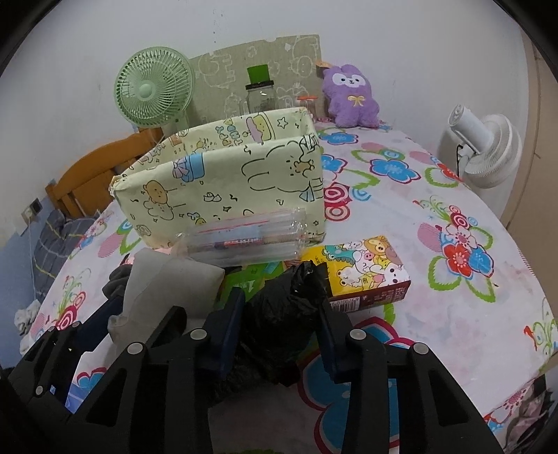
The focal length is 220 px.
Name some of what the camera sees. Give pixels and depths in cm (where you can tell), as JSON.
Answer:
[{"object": "cartoon carton", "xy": [366, 272], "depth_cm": 13.3}, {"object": "white fan", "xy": [484, 149]}, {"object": "clear pen case", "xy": [243, 237]}, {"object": "purple plush", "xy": [351, 94], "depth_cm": 42.3}, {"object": "crumpled black plastic bag", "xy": [286, 307], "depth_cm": 9.6}]

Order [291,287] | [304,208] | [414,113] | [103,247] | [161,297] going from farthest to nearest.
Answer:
[414,113], [103,247], [304,208], [161,297], [291,287]

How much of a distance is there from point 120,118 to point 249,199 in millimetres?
793

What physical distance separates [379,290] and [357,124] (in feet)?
1.602

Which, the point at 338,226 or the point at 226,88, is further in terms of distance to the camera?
the point at 226,88

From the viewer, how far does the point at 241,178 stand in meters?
0.151

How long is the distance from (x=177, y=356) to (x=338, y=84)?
0.605 m

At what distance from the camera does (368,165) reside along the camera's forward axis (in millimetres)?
293

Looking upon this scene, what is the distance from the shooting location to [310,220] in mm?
176

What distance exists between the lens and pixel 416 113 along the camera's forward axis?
523 millimetres

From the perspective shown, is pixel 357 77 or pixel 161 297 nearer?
pixel 161 297

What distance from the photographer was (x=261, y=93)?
425 mm

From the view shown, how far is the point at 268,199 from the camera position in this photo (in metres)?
0.164

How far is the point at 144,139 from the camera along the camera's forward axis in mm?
579

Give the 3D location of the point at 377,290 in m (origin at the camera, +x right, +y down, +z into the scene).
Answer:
(0.064, 0.033, 0.125)

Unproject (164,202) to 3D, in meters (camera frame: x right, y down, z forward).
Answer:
(-0.098, -0.032, 0.166)

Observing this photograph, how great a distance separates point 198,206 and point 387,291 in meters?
0.159

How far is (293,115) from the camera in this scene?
0.792ft
